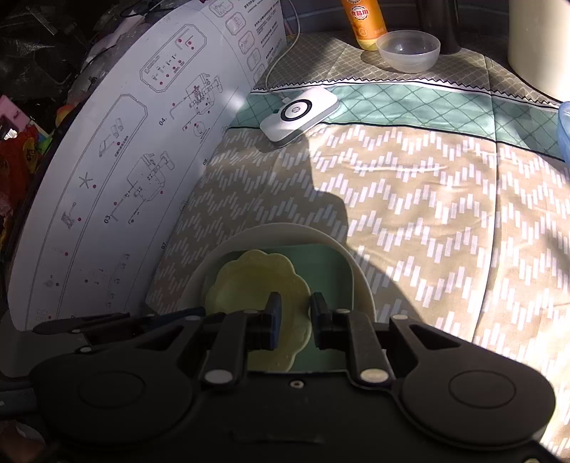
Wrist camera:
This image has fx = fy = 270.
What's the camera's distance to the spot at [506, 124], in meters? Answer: I'd say 0.206 m.
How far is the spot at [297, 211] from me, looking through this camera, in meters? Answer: 0.263 m, roughly.
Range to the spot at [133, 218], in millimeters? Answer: That's 289 mm.
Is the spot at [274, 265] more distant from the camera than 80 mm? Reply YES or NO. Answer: YES
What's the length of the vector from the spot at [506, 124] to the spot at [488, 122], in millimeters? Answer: 24 mm
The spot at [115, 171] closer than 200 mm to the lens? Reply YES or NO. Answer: NO
